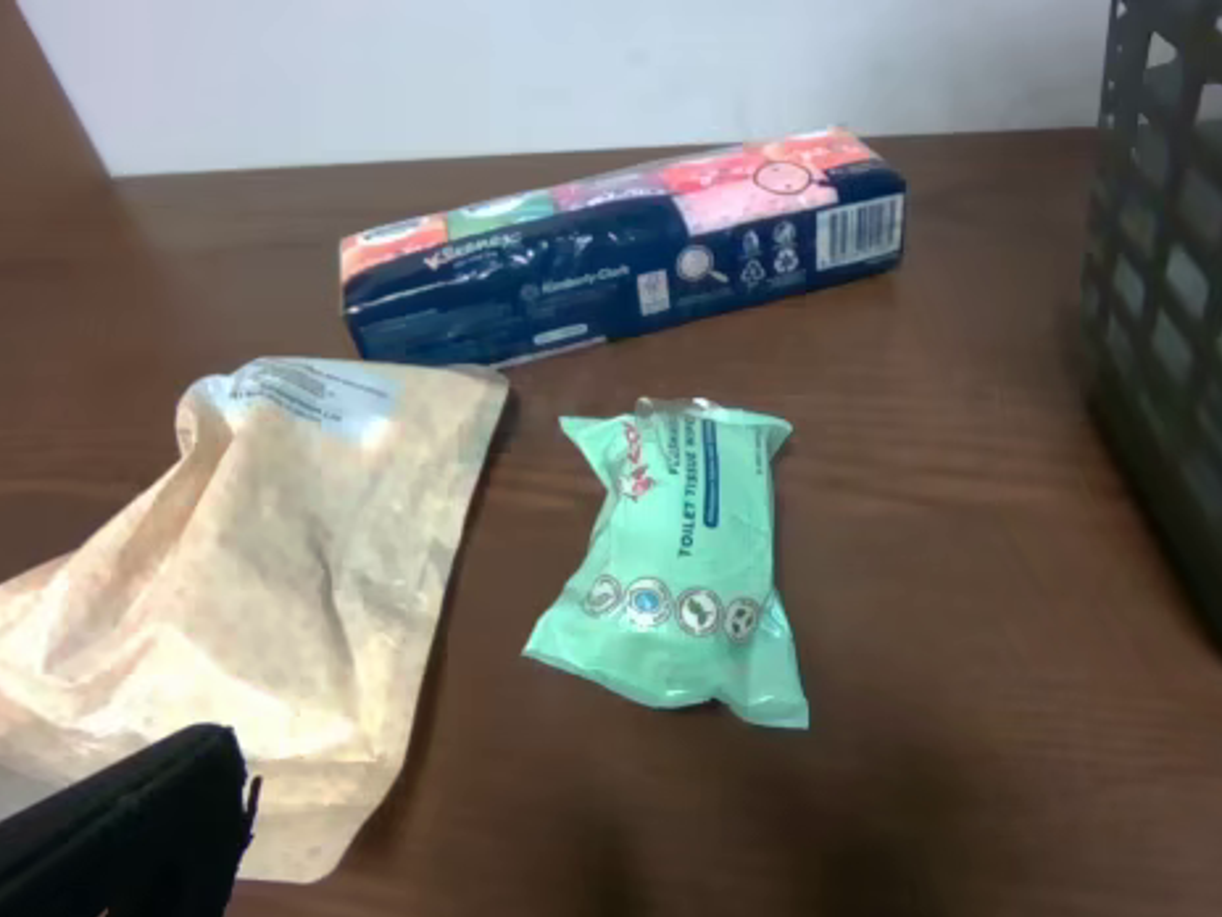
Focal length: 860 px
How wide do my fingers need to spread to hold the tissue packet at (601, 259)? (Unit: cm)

7.7 centimeters

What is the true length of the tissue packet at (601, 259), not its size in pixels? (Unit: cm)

26.6 centimeters

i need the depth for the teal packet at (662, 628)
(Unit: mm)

247 millimeters

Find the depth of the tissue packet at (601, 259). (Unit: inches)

15.2 inches

